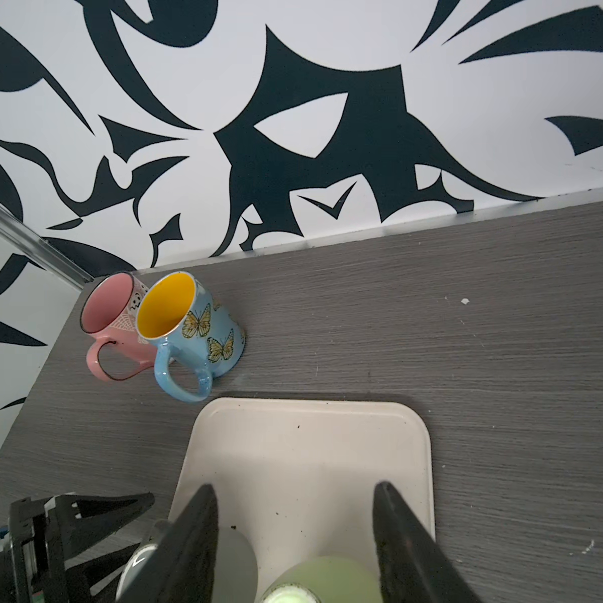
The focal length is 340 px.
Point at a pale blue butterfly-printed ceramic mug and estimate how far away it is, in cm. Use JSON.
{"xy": [191, 329], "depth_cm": 37.3}
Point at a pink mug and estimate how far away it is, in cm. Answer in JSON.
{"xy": [97, 317], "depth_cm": 44.3}
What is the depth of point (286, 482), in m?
0.345
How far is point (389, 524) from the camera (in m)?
0.076
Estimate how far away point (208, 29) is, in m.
0.338
